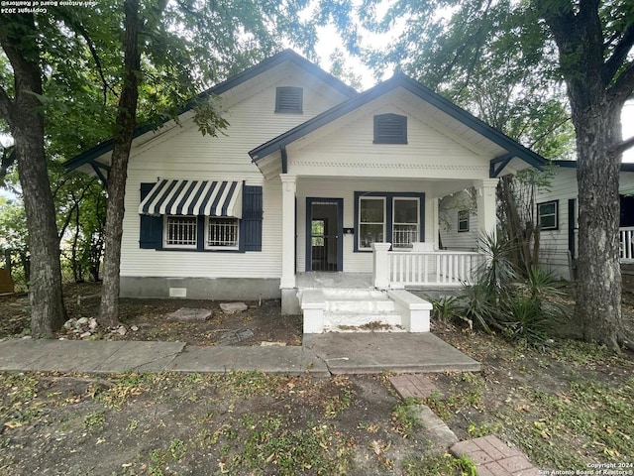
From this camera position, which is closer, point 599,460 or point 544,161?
point 599,460

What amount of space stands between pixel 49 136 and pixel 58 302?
16.9 feet

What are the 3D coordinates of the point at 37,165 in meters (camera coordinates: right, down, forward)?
(-4.74, -1.23, 4.75)

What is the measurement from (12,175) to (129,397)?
492 inches

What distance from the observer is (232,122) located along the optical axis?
8078mm

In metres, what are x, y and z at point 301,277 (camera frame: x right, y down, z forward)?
(-0.40, 1.02, 7.34)

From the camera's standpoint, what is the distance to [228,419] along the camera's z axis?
2680mm

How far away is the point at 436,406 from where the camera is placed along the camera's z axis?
114 inches

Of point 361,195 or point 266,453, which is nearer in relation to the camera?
point 266,453

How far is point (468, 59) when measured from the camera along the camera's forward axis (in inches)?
284

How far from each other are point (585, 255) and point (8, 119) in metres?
9.81

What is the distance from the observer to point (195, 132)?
7.92m

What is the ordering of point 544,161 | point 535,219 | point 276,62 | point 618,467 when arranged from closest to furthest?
1. point 618,467
2. point 544,161
3. point 276,62
4. point 535,219

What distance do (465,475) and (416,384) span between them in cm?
130

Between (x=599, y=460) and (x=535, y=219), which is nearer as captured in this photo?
(x=599, y=460)

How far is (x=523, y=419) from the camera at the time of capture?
2701 millimetres

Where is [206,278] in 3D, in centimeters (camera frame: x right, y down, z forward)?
(-307, 112, 780)

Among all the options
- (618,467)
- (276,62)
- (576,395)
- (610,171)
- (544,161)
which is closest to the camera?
(618,467)

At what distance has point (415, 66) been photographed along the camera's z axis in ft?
27.2

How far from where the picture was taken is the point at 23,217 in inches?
400

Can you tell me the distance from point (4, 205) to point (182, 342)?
13.7m

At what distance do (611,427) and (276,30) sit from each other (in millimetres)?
11068

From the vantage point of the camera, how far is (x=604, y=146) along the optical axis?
447cm
